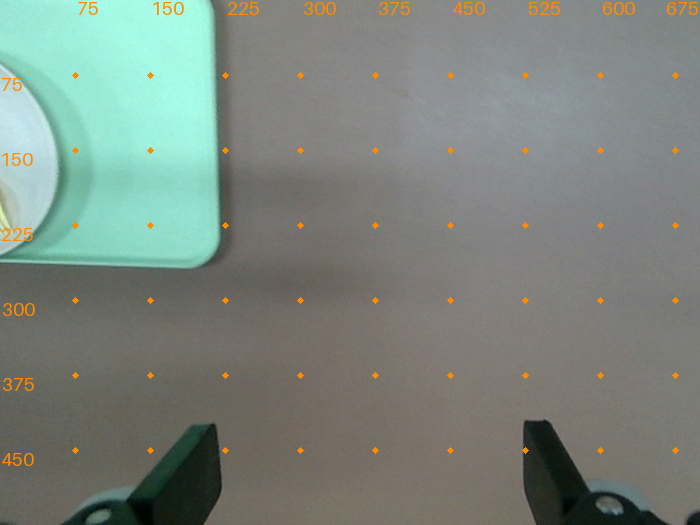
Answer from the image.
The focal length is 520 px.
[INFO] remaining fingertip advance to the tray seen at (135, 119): 13.4 inches.
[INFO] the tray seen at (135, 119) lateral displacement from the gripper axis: Left by 9.4 inches.
